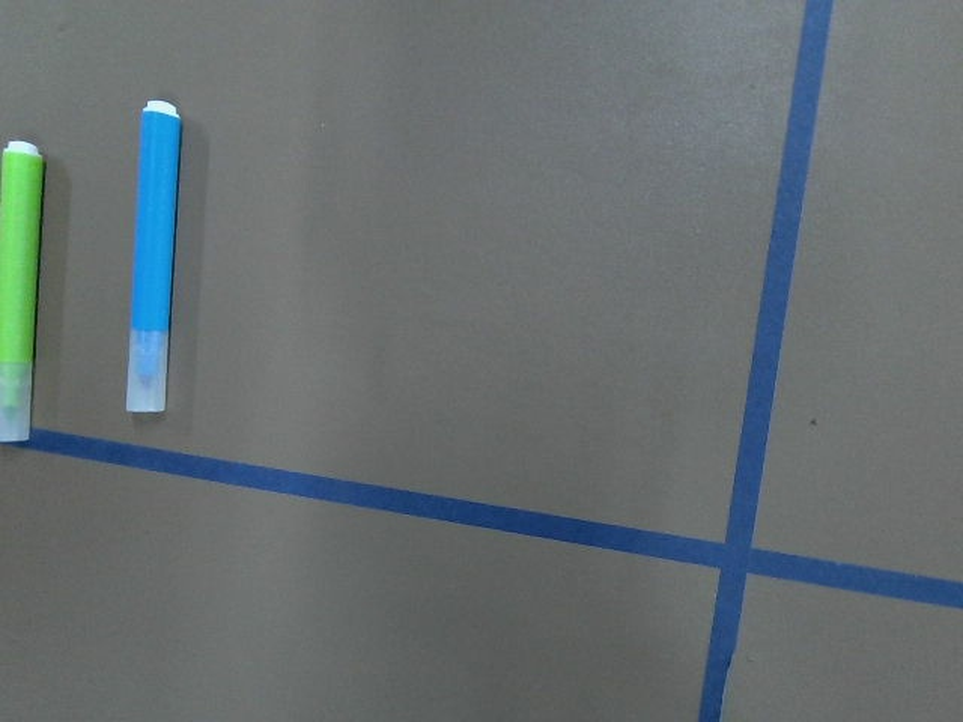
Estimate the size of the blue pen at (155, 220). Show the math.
Actual size ≈ 13.5 cm
Edges: (146, 412), (162, 101)
Size in pixels = √((162 - 146)² + (412 - 101)²) = 311 px
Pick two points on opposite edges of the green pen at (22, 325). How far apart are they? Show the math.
Actual size ≈ 13.4 cm
Edges: (22, 142), (22, 441)
Size in pixels = 441 - 142 = 299 px
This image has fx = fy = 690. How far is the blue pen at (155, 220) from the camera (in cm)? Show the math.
Depth = focal length × actual size / size in pixels = 690 × 13.5 / 311 = 30.0 cm
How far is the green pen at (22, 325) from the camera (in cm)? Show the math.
Depth = focal length × actual size / size in pixels = 690 × 13.4 / 299 = 30.9 cm
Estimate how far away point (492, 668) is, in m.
0.285
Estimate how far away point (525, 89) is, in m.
0.285
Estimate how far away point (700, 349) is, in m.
0.274
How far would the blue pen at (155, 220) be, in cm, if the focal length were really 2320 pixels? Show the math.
Depth = focal length × actual size / size in pixels = 2320 × 13.5 / 311 = 100.7 cm
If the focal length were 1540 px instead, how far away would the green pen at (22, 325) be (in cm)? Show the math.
Depth = focal length × actual size / size in pixels = 1540 × 13.4 / 299 = 69.0 cm
